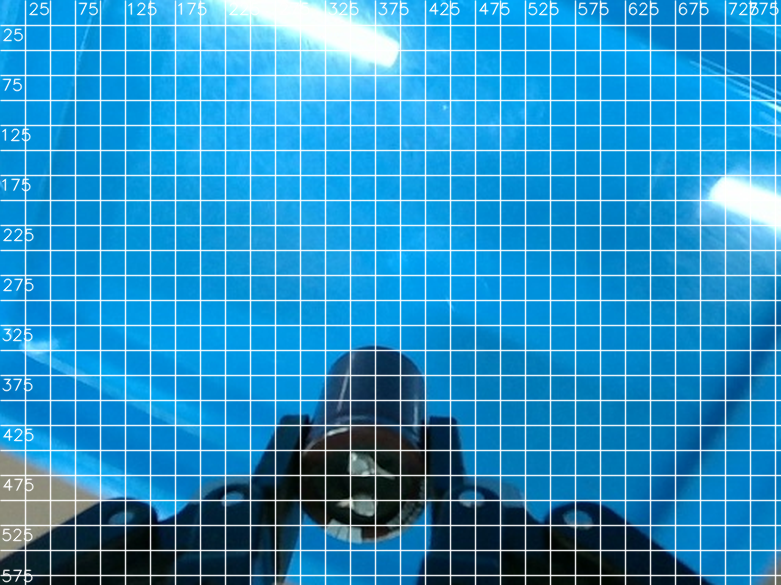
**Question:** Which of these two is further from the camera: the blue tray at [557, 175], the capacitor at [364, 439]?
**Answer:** the blue tray

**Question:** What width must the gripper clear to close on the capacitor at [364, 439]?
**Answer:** approximately 2.7 cm

